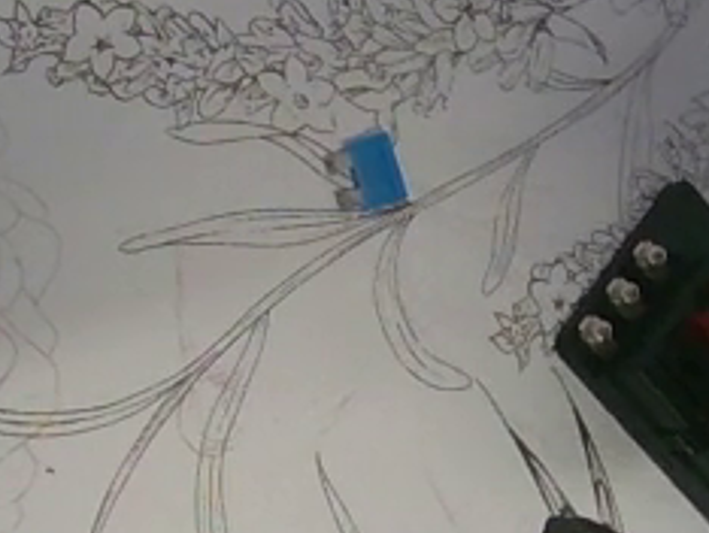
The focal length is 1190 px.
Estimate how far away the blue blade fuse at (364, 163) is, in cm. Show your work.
True size ≈ 2.0 cm
Edges: (358, 137), (376, 210)
Size in pixels = √((376 − 358)² + (210 − 137)²) = 75 px
Depth = focal length × true size / size in pixels = 1190 × 2.0 / 75 = 31.7 cm
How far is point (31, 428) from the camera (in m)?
0.277
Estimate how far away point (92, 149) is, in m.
0.287
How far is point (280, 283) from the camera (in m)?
0.304
